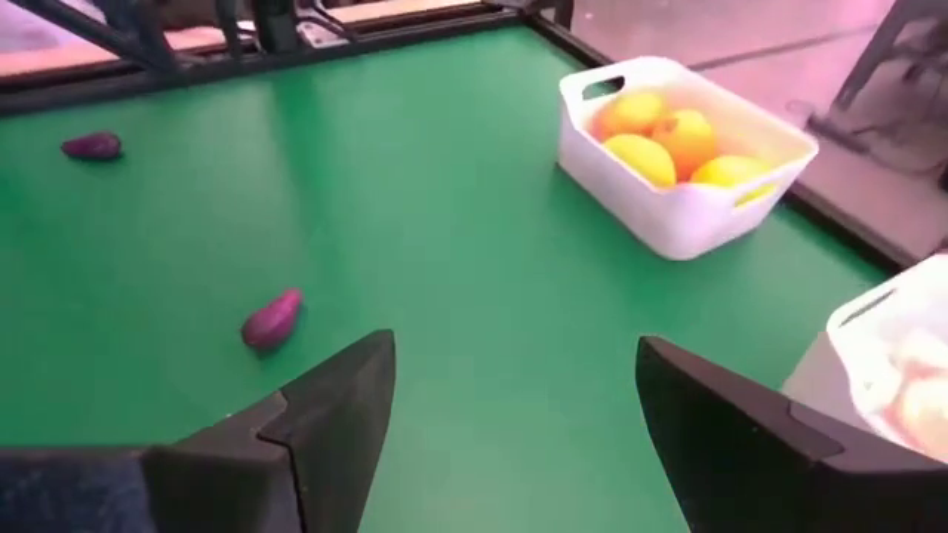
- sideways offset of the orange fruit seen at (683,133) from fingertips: right 6.8 inches
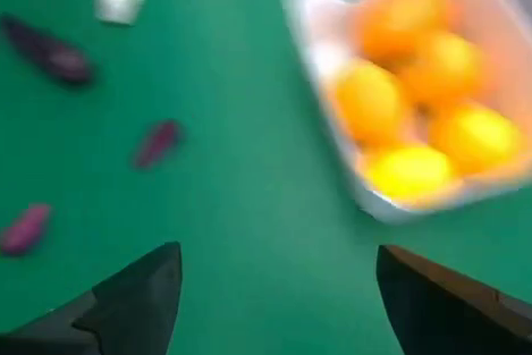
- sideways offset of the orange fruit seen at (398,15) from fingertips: right 4.3 inches
